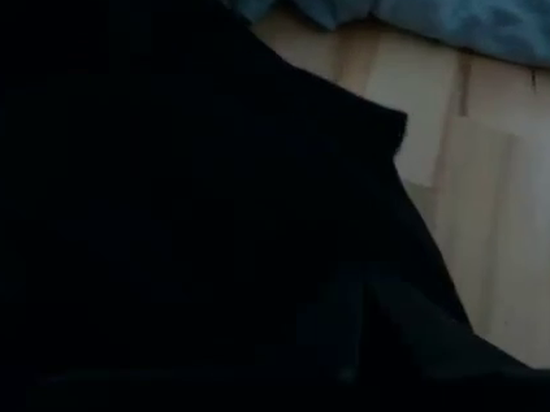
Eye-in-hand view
point (408, 83) depth value (cm): 22
point (265, 8) distance from lens (cm): 22
distance camera to point (333, 1) (cm): 21
point (462, 70) distance from lens (cm): 22
point (479, 151) ↔ point (414, 111) distance (cm): 4
point (451, 137) depth (cm): 20
point (414, 111) z distance from camera (cm): 21
